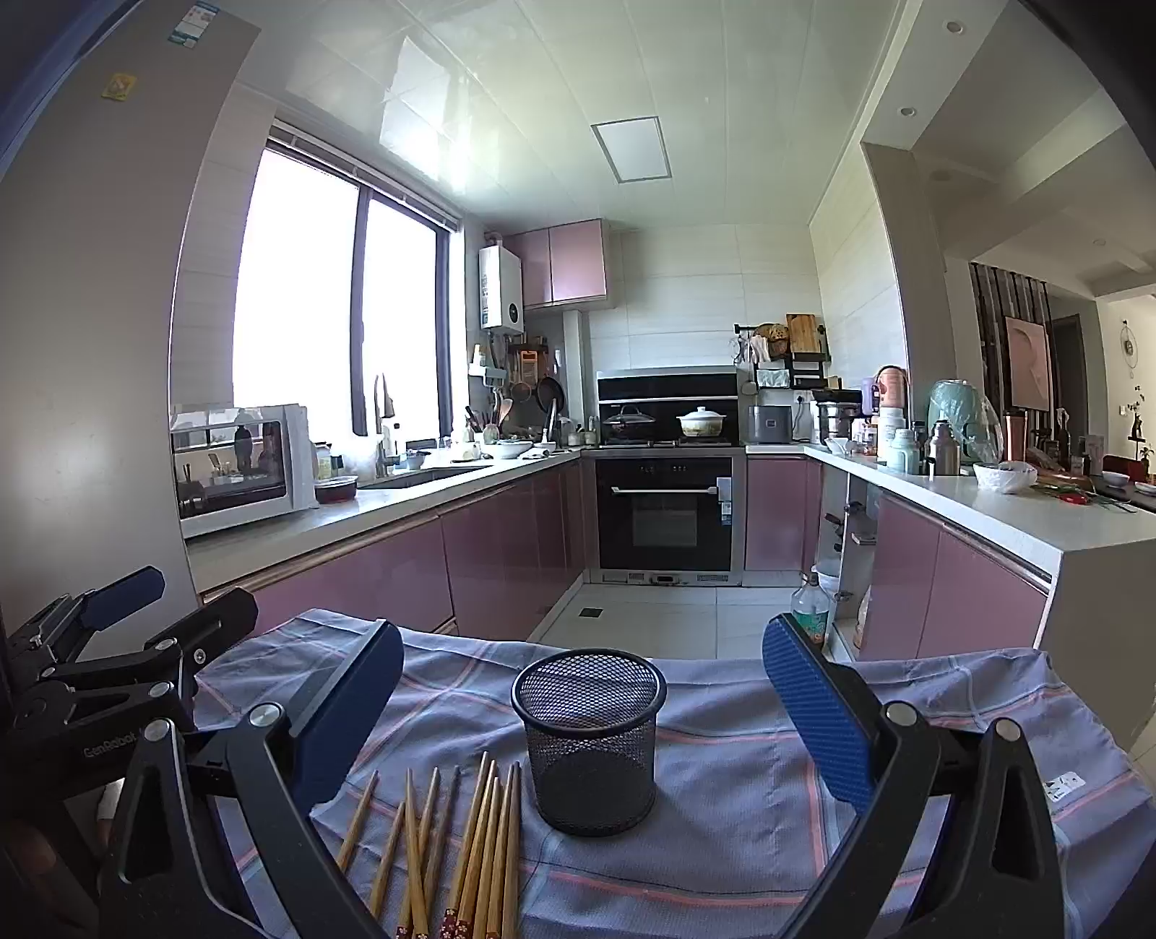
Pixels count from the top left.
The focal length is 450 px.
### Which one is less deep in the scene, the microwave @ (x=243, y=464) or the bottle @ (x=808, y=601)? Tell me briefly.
Looks like the microwave.

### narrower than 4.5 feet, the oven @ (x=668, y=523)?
yes

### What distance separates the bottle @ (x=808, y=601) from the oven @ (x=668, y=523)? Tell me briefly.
3.3 feet or so.

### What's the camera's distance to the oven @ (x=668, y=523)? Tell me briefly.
The oven @ (x=668, y=523) sits about 8.0 feet away.

